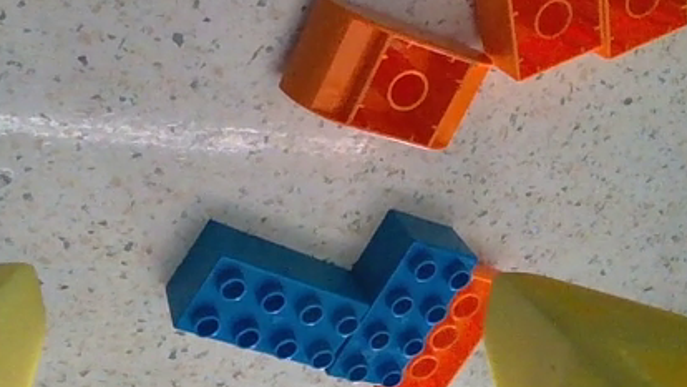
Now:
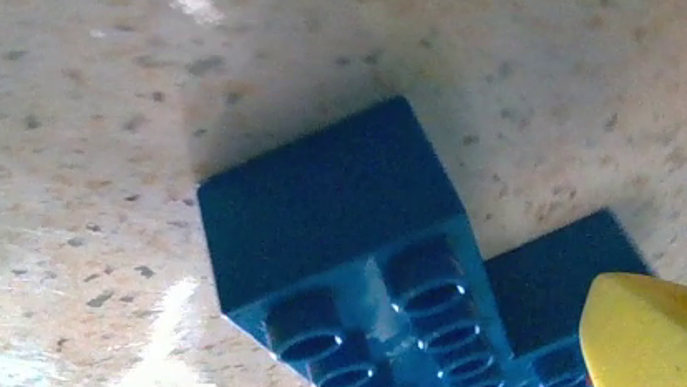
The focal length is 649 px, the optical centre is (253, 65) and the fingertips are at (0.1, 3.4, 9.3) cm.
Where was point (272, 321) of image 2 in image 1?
[191, 321]
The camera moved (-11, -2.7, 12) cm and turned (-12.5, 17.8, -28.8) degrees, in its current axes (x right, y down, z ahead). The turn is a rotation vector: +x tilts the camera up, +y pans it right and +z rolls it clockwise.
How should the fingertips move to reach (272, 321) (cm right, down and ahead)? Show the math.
In image 1: (191, 321)
Lens distortion: small
Without the rotation = (191, 321) rotated by (12.5, -17.8, 28.8) degrees = (-100, 76)
Disparity in x = -100 - 272 = -372 px
Pixels from centre = -100 - 253 = -353 px
Depth = (focal length × move right - pixels from centre × move ahead) / disparity = (649 × (-11) - (-353) × 12) / (-372) = (-7139 - (-4236)) / (-372) = -2903 / (-372) = 7.8 cm
Right of the camera = (x - centre x) × depth / focal length = (272 - 253) × 7.8 / 649 = 0.2 cm
Down from the camera = (y - centre y) × depth / focal length = (321 - 65) × 7.8 / 649 = 3.1 cm
Offset = (right, down, depth) - fingertips = (0.2, 3.1, 7.8) - (0.1, 3.4, 9.3) = (0.1, -0.3, -1.5) cm
If I closed now, would that point be between the fingertips? yes
